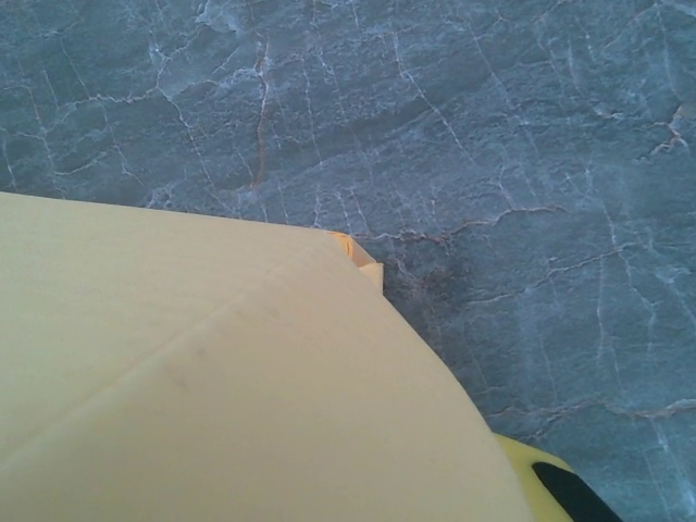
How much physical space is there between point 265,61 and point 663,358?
131mm

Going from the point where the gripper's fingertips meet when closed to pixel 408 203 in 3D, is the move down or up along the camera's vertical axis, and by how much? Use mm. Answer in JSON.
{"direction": "up", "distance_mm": 50}

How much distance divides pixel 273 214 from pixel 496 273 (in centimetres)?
6.2

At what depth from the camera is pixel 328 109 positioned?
0.386ft

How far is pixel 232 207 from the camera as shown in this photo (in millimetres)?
121

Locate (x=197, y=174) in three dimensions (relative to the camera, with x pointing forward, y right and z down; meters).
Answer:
(0.123, -0.045, -0.024)

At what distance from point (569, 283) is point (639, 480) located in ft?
0.169

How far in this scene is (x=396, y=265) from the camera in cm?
11.4

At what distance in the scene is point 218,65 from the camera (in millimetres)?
123

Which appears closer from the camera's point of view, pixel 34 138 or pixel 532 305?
pixel 532 305

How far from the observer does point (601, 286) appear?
0.350ft

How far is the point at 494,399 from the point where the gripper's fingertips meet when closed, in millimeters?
40

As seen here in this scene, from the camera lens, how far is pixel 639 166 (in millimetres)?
106

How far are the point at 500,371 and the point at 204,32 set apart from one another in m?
0.126

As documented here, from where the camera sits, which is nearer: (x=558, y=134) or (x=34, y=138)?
(x=558, y=134)

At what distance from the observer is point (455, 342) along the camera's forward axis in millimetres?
112

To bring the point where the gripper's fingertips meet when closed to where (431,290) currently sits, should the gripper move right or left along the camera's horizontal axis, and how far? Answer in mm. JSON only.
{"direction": "right", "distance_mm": 21}

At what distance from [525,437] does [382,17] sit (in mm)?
118

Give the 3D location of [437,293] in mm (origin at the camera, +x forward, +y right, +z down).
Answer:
(113, 23, 9)

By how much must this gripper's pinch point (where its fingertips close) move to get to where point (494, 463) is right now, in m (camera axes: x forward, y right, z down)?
(-0.029, 0.021, -0.003)

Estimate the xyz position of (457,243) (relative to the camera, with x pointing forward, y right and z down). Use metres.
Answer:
(0.112, 0.028, -0.004)

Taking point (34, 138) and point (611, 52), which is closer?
point (611, 52)

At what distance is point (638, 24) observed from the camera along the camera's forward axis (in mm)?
106

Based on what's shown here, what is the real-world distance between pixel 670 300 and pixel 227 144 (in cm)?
12.4

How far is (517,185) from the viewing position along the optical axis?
11.0 centimetres
